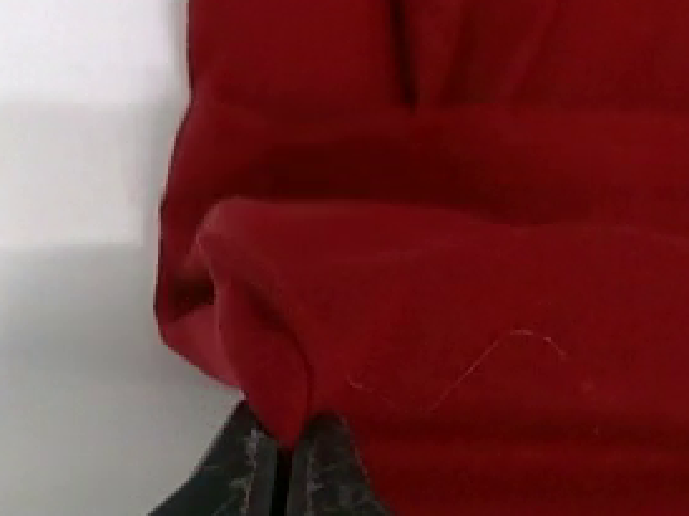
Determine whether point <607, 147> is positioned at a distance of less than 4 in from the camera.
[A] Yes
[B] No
[B] No
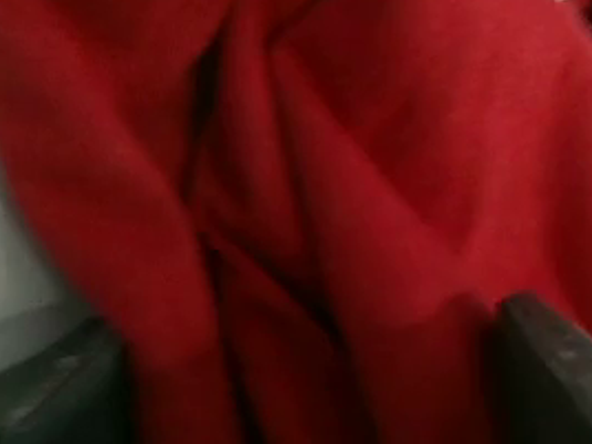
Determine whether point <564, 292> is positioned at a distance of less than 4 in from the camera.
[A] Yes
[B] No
[B] No
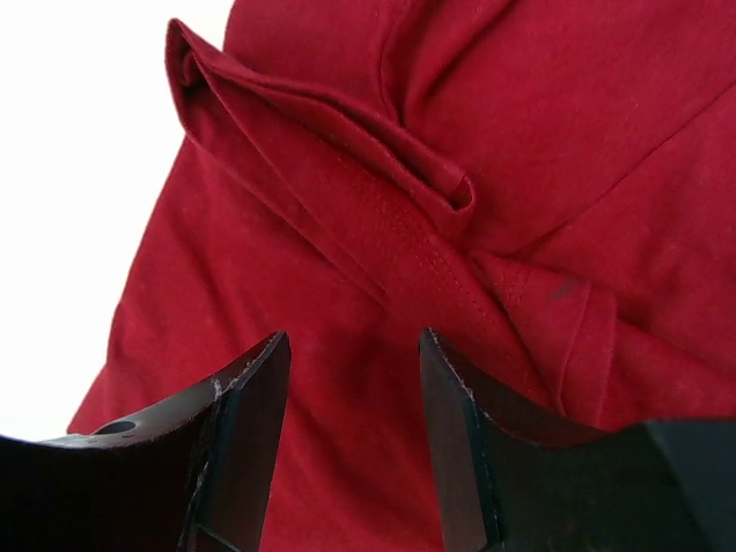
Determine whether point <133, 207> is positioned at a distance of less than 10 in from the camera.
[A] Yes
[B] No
[A] Yes
